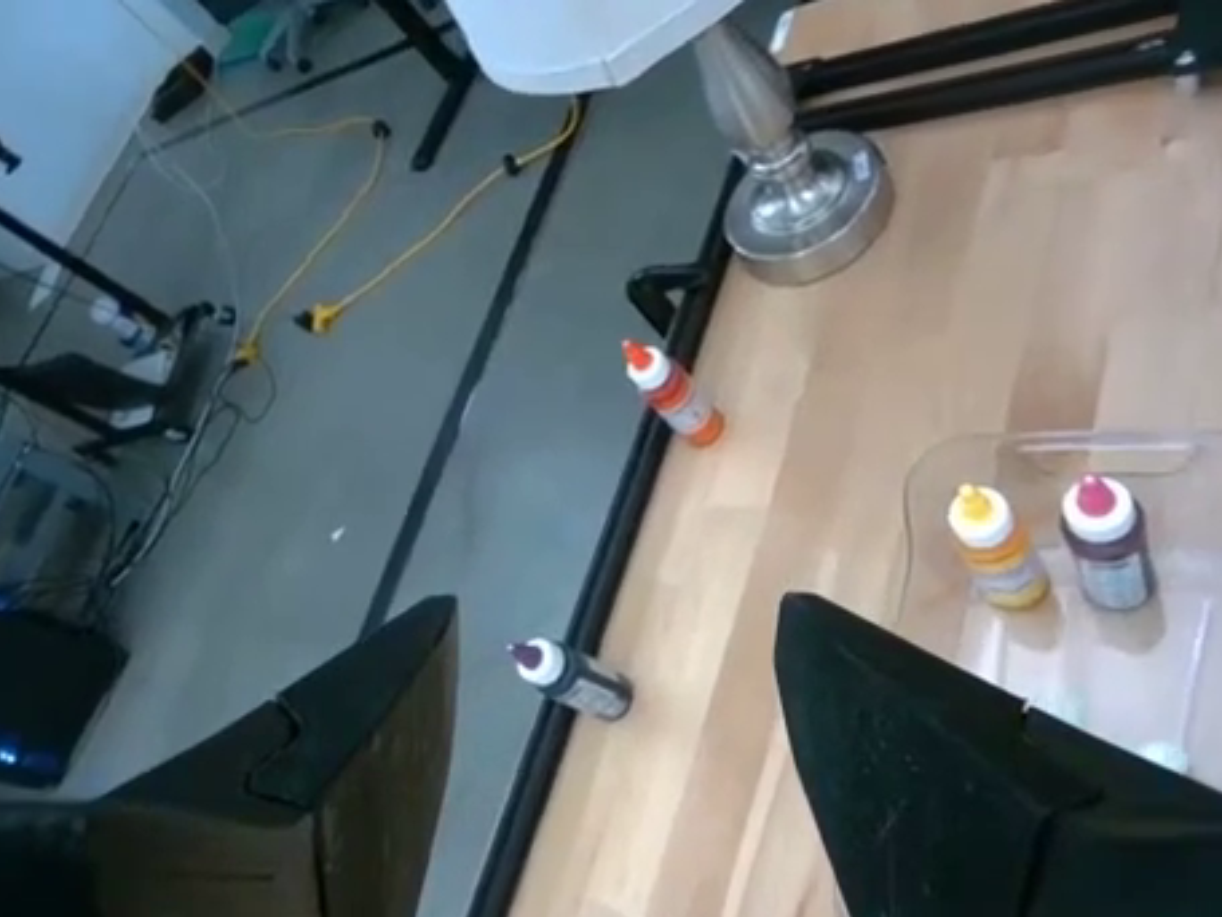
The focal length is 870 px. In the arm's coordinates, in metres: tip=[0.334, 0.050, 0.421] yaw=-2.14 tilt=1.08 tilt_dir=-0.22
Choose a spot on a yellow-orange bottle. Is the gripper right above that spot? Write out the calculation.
Yellow-orange bottle: pixel (995, 548)
Where the gripper would land: below the picture
Offset right in the picture ≈ 0.034 m
Offset up in the picture ≈ 0.180 m
Picture right, in the arm's axes = (cos(yaw), sin(yaw)) = (cos(-2.14), sin(-2.14)) = (-0.539, -0.842)
Picture up, in the arm's axes = (-sin(yaw), cos(yaw)) = (0.842, -0.539)
Move = offset right * picture right + offset up * picture up = 0.034 * (-0.539, -0.842) + 0.180 * (0.842, -0.539) = (0.133, -0.126) m
Goal = tip + move = (0.334, 0.050) + (0.133, -0.126) = (0.467, -0.076) m
Length of the move = sqrt(0.133^2 + (-0.126)^2) = 0.183 m
Lined up (within 0.02 m)? 0.183 >= 0.02, so no
